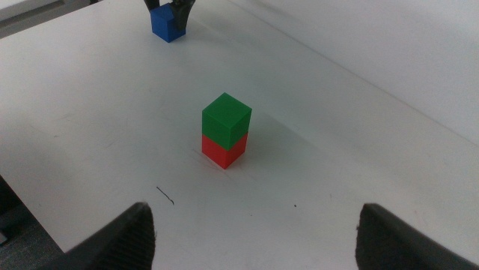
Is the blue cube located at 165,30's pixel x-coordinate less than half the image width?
yes
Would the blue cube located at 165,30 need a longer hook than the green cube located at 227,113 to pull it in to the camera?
yes
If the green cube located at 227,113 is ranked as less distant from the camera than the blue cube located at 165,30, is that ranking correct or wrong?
correct
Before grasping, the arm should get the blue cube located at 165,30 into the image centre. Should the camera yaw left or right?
left
